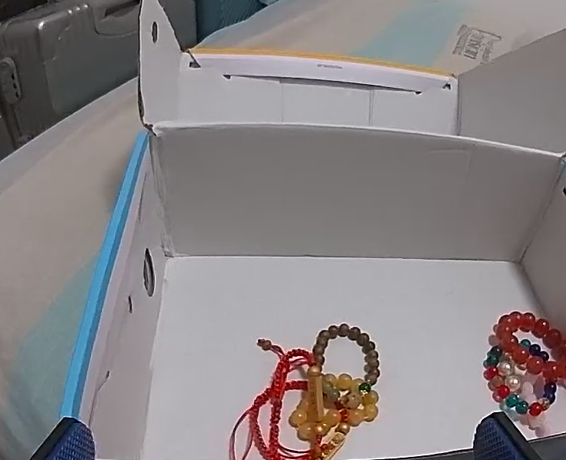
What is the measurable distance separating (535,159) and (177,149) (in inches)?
10.98

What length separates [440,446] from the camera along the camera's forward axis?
0.881ft

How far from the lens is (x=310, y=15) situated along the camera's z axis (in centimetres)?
99.4

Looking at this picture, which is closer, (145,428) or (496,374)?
(145,428)

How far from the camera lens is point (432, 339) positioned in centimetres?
33.7

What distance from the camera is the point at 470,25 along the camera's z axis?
3.504ft

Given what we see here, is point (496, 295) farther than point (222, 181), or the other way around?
point (496, 295)

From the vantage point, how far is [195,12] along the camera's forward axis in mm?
988

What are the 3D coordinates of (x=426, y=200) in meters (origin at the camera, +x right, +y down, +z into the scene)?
(0.114, -0.025, 0.368)

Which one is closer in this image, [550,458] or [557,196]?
[550,458]

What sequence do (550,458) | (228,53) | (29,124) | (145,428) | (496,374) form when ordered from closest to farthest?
1. (550,458)
2. (145,428)
3. (496,374)
4. (228,53)
5. (29,124)

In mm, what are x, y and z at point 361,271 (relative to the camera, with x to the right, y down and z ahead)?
(65, 34, 388)

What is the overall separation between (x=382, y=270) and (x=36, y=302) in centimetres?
28.4

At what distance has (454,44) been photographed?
976mm

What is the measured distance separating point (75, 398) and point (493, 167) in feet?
1.089

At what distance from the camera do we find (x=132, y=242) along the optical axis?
0.257 m

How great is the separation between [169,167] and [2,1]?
0.628 metres

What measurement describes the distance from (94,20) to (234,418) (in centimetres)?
69.3

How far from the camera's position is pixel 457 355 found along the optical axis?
0.326m

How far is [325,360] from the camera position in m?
0.317

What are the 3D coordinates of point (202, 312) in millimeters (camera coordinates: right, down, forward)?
(-60, 61, 345)

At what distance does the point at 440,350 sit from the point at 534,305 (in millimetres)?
116

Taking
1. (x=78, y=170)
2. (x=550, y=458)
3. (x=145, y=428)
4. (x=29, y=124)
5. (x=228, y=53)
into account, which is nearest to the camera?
(x=550, y=458)
